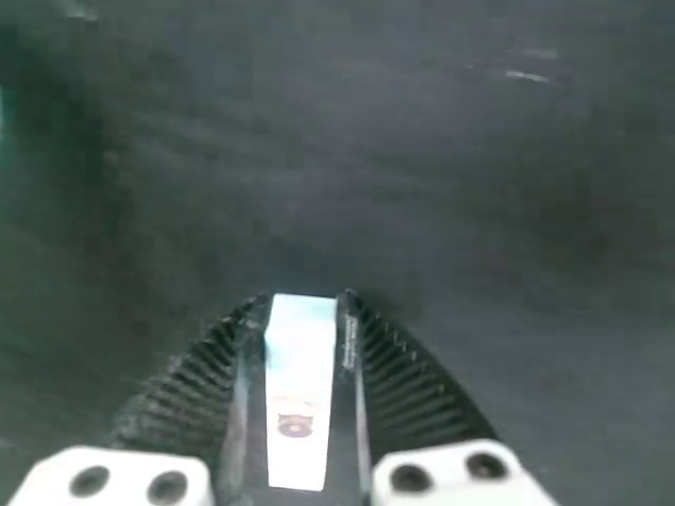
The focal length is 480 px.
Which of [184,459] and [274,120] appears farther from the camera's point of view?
[274,120]

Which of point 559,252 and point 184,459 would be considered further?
point 559,252

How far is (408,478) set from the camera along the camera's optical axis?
0.078m

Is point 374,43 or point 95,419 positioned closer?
point 374,43

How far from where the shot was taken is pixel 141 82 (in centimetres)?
10.7

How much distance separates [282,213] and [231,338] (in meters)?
0.033

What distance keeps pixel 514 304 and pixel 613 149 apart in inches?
1.80

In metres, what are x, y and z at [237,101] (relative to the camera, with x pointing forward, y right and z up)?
(0.108, -0.021, 0.033)

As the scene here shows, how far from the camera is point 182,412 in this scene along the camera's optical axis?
0.090 metres

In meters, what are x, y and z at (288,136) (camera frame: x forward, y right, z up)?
(0.111, -0.010, 0.026)

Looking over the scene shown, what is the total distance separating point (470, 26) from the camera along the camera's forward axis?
97 mm

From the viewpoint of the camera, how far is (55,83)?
0.355 ft

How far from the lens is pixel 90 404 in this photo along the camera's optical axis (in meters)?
0.160

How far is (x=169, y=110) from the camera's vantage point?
110mm

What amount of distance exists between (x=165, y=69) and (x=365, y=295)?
75 millimetres

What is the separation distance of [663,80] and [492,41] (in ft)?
0.122

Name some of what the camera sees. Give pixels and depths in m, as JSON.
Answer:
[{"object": "eraser", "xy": [301, 385], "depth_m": 0.130}]

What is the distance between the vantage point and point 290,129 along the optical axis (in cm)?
11.0
